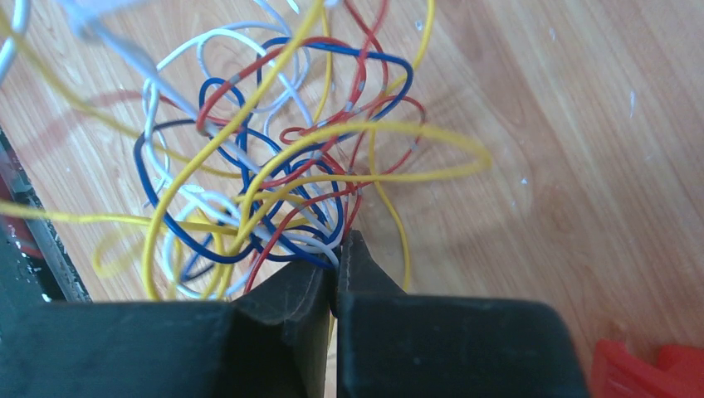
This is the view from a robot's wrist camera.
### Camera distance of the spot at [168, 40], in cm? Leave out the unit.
17.1

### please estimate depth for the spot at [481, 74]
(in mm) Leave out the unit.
127

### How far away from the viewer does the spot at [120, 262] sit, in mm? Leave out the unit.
212

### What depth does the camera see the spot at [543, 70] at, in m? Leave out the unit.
0.120

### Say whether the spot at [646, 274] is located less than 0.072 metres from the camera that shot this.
No.

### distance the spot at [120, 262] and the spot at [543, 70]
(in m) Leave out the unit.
0.237

